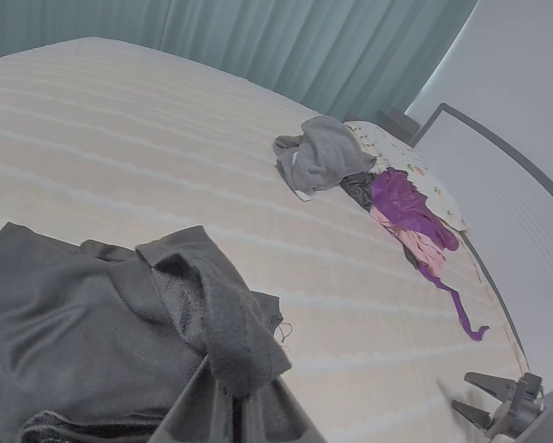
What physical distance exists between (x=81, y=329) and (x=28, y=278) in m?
0.065

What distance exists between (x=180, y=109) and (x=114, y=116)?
0.166 metres

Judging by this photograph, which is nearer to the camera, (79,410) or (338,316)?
(79,410)

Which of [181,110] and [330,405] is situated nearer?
[330,405]

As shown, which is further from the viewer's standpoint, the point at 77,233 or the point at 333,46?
the point at 333,46

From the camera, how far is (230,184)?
1.180 ft

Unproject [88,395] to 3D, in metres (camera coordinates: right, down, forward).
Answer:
(-0.116, 0.113, 0.093)

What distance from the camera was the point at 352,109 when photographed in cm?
157.6

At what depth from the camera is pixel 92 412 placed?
8.8 centimetres

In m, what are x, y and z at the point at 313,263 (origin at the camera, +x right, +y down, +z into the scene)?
(0.053, 0.058, 0.325)

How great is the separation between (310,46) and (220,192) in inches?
55.67

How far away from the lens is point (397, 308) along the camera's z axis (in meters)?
0.350

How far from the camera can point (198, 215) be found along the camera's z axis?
0.282 meters

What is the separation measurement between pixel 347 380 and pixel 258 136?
525 millimetres

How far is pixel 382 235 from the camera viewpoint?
1.636ft

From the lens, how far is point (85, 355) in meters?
0.107

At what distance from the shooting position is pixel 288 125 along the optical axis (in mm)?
739

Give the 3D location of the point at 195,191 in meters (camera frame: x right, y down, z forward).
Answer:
(-0.113, -0.043, 0.311)

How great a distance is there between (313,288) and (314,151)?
26.7 centimetres

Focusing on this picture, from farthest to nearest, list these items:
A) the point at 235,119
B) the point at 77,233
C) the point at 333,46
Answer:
the point at 333,46
the point at 235,119
the point at 77,233

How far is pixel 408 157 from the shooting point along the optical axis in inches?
36.31

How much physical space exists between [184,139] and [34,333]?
1.256 ft

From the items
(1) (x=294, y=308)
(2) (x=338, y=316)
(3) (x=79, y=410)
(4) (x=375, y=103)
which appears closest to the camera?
(3) (x=79, y=410)
